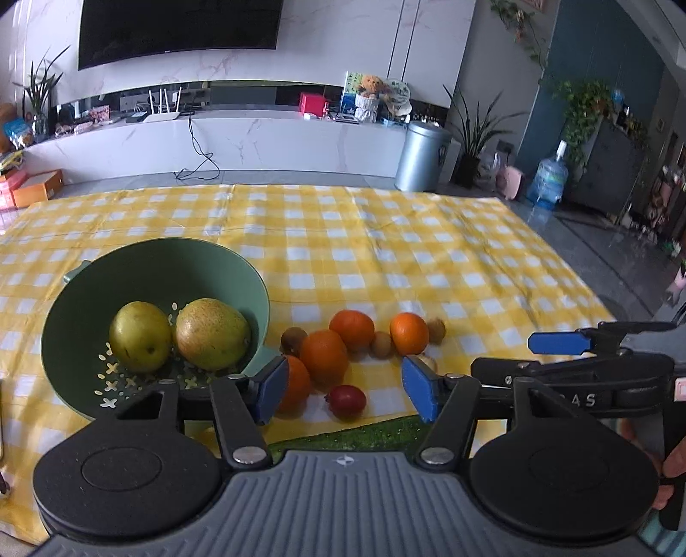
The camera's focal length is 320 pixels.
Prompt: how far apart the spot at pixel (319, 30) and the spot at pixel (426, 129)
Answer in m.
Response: 0.87 m

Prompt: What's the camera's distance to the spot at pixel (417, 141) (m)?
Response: 1.55 m

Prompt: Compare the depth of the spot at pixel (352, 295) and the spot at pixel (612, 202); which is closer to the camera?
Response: the spot at pixel (352, 295)

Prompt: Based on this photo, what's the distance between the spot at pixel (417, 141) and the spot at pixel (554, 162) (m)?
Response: 1.35 m

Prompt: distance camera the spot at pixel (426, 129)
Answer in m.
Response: 1.51 m

